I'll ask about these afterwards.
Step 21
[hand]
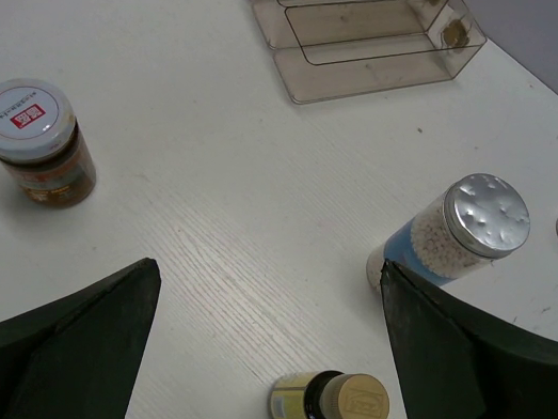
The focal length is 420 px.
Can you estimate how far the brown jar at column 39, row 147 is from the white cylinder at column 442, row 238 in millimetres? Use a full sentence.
The straight-line distance between the white cylinder at column 442, row 238 and the brown jar at column 39, row 147 is 283 millimeters.
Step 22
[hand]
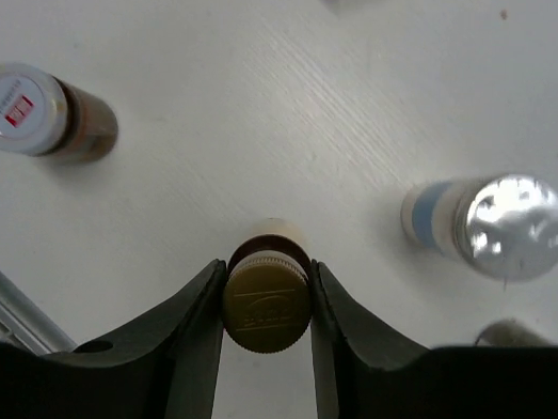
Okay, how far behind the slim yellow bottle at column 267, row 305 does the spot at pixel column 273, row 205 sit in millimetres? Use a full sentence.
Relative to the camera, the spot at pixel column 273, row 205 is deeper than the slim yellow bottle at column 267, row 305 by 250 millimeters.
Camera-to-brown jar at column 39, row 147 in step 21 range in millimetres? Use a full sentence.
Judging by eye, the brown jar at column 39, row 147 in step 21 is 289 millimeters from the camera.
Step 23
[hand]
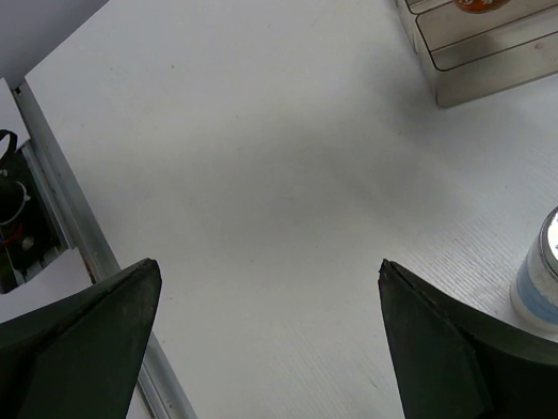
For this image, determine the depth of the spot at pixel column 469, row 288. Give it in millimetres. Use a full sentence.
The z-distance from the camera to the spot at pixel column 469, row 288 is 361 millimeters.
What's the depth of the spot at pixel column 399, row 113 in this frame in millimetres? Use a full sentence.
The spot at pixel column 399, row 113 has a depth from the camera of 454 millimeters.
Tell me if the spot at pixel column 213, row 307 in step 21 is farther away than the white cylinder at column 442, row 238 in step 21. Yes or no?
Yes
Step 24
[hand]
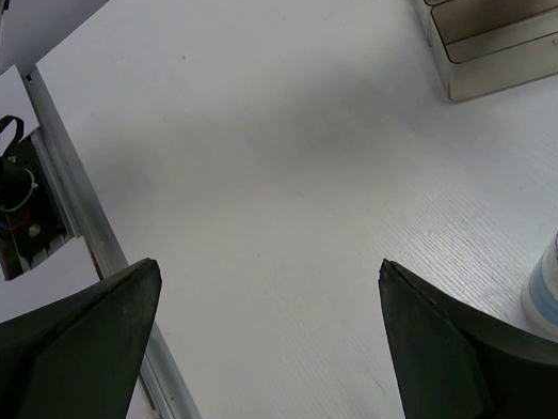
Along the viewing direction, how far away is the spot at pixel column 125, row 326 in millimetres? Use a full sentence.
Judging by eye, the spot at pixel column 125, row 326 is 118 millimeters from the camera.
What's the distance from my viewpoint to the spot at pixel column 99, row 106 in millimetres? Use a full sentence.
The estimated depth of the spot at pixel column 99, row 106 from the camera is 639 millimeters.
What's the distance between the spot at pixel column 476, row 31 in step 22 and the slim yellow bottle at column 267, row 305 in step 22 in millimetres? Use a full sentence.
Taking depth into account, the spot at pixel column 476, row 31 in step 22 and the slim yellow bottle at column 267, row 305 in step 22 are 345 millimeters apart.
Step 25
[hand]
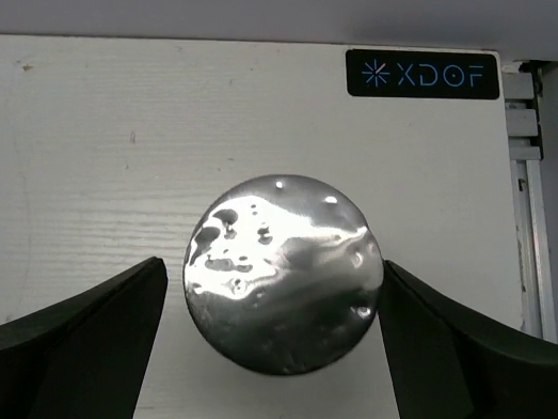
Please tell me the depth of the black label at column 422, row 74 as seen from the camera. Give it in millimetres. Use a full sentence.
In this image, the depth of the black label at column 422, row 74 is roughly 292 millimeters.
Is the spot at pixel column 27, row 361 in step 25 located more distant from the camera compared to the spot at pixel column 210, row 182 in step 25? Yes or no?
No
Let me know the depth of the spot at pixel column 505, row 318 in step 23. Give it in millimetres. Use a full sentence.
Looking through the camera, the spot at pixel column 505, row 318 in step 23 is about 342 millimeters away.
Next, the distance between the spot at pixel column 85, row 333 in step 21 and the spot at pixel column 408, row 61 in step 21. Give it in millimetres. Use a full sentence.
From the spot at pixel column 85, row 333 in step 21 to the spot at pixel column 408, row 61 in step 21 it is 528 millimeters.
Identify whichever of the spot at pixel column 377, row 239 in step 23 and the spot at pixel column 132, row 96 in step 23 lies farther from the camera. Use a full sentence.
Seen from the camera, of the spot at pixel column 377, row 239 in step 23 and the spot at pixel column 132, row 96 in step 23 the further one is the spot at pixel column 132, row 96 in step 23.
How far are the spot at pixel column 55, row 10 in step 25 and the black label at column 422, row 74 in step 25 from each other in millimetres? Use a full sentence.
The distance from the spot at pixel column 55, row 10 in step 25 to the black label at column 422, row 74 in step 25 is 237 millimeters.
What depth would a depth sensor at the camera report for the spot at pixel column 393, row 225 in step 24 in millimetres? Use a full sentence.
The camera is separated from the spot at pixel column 393, row 225 in step 24 by 401 millimeters.
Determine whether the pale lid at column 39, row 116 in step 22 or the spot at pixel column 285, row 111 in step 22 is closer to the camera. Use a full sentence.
Measured from the camera, the closer of the pale lid at column 39, row 116 in step 22 and the spot at pixel column 285, row 111 in step 22 is the pale lid at column 39, row 116 in step 22.
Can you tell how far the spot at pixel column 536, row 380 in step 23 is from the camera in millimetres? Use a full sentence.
The distance from the camera to the spot at pixel column 536, row 380 in step 23 is 55 millimeters.
